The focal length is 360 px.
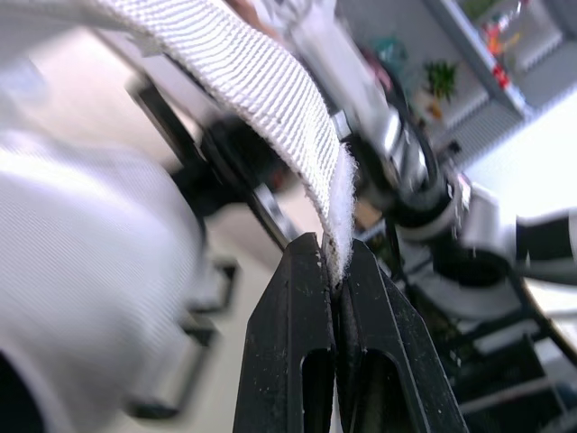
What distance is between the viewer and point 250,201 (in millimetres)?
172

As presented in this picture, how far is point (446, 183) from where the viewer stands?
0.872 feet

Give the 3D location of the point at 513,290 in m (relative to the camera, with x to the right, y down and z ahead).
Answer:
(0.186, 0.060, 0.290)

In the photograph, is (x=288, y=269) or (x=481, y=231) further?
(x=481, y=231)

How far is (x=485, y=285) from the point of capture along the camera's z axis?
0.972 ft

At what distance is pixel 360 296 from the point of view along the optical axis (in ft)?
0.218

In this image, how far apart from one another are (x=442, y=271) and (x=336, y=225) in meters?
0.261

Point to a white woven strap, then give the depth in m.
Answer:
[265, 95], 0.071 m

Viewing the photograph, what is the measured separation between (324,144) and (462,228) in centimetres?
24.6

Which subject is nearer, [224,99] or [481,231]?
[224,99]

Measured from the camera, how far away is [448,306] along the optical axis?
1.048ft

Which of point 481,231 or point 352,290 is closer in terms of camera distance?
point 352,290

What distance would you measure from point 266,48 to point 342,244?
0.045 meters

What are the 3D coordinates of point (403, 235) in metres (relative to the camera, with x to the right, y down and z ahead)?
(0.095, 0.016, 0.294)

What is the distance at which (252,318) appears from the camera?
6.4 centimetres

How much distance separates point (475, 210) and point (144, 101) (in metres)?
0.255

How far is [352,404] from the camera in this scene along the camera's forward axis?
0.206ft

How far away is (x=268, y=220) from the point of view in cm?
18.0
